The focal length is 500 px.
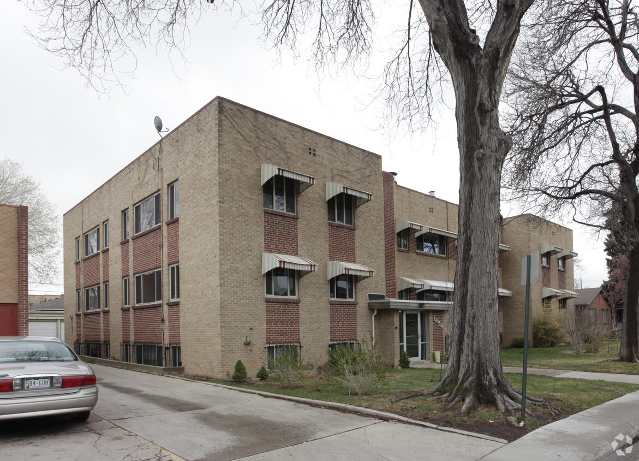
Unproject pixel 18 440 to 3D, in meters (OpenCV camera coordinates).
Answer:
(-4.14, 2.89, 6.89)

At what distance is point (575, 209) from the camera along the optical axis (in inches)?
806

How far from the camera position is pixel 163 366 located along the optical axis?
16.2 metres

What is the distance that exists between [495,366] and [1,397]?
7.80 meters

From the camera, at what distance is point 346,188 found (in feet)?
58.1

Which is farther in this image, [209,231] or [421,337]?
[421,337]

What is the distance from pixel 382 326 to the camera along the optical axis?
19500mm

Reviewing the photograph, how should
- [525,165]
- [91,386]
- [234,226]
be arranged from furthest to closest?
[525,165], [234,226], [91,386]

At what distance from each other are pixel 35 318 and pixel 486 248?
38.4 m

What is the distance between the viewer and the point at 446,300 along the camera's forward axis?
21047mm

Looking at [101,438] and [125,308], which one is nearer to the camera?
[101,438]

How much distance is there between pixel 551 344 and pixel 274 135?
880 inches

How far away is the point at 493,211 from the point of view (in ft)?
31.0

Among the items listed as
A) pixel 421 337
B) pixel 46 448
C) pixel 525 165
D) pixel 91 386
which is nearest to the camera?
pixel 46 448

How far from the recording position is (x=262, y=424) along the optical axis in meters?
8.02

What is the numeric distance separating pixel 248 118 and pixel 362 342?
7.79 metres

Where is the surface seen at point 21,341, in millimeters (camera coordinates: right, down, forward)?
(-4934, 1830, 8289)

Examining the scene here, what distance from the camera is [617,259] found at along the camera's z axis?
41.2 metres

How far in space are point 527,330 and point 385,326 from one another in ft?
39.8

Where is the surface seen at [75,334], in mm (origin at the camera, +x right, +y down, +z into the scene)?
(-13157, 5565, 26938)

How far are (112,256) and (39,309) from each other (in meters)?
25.1

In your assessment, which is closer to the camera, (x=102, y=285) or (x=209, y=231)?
(x=209, y=231)

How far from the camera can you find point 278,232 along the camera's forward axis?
638 inches
